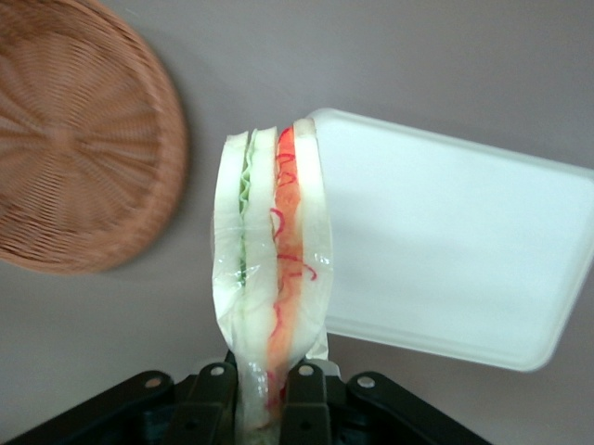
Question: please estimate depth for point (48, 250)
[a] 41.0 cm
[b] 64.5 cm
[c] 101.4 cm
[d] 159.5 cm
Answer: [a] 41.0 cm

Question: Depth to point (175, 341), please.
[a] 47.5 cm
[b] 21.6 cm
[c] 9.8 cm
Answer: [a] 47.5 cm

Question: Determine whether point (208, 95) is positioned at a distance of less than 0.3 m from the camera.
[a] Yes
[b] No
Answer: [b] No

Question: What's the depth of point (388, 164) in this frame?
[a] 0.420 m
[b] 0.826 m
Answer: [a] 0.420 m

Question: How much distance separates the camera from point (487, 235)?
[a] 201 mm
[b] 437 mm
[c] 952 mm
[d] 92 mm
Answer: [b] 437 mm

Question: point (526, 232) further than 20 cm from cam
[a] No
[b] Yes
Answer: [b] Yes

